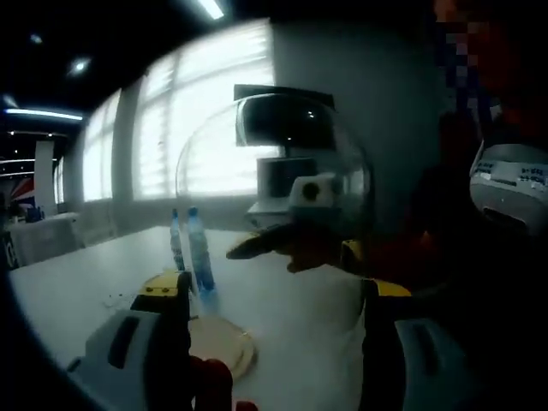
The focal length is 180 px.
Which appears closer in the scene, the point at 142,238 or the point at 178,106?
the point at 142,238

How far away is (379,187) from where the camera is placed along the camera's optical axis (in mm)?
1084

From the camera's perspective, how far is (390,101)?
1002 mm

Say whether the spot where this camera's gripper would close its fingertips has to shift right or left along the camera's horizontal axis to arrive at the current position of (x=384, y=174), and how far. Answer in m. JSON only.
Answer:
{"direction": "right", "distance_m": 0.721}

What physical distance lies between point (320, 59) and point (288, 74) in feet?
1.002

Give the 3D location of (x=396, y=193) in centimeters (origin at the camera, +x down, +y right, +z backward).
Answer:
(-3.6, 81.2, -105.2)

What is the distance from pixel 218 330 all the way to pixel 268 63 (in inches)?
67.54

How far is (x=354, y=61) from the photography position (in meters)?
1.040

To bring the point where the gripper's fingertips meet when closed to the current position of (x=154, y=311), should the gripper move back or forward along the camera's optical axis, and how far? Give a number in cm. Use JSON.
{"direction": "back", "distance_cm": 6.7}

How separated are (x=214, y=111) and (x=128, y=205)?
5.654ft

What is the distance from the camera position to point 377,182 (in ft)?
3.563

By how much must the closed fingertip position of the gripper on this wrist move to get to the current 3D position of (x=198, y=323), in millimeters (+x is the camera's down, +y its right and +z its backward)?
(171, -141, -119)

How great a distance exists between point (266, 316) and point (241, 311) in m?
0.055

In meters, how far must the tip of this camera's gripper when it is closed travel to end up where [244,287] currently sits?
0.337

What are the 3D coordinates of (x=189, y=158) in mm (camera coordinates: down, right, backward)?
(-361, -793, -1454)

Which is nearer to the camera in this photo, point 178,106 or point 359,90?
point 359,90

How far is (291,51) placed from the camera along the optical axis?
1.177 metres

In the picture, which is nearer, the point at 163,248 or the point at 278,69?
the point at 163,248

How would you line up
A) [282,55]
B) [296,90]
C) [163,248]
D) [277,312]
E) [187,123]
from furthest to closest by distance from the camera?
[187,123] → [282,55] → [296,90] → [163,248] → [277,312]

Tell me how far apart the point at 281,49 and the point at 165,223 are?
2.039 metres

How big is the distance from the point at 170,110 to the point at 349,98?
5.674ft

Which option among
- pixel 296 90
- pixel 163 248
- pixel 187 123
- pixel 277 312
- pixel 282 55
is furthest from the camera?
pixel 187 123

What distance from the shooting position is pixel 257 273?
0.481m

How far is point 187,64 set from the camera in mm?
1464

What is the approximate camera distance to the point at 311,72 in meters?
1.149

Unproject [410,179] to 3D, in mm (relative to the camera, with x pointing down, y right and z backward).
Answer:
(-138, 921, -1014)

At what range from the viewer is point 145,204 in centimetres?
169.2
